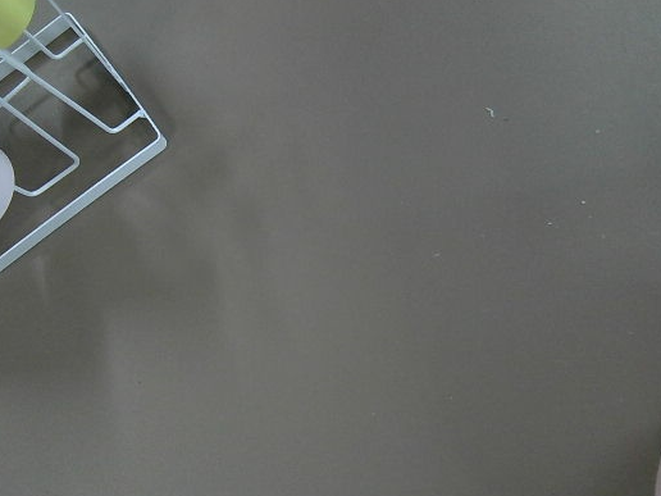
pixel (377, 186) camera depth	0.41 m
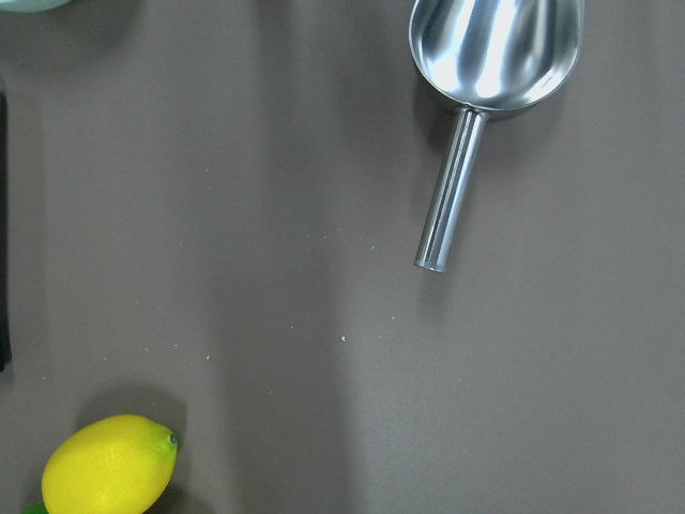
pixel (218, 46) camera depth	0.34 m
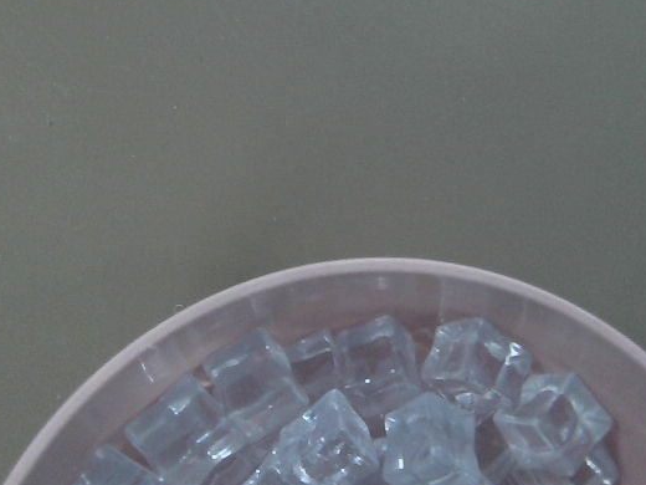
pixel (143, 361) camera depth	0.14 m
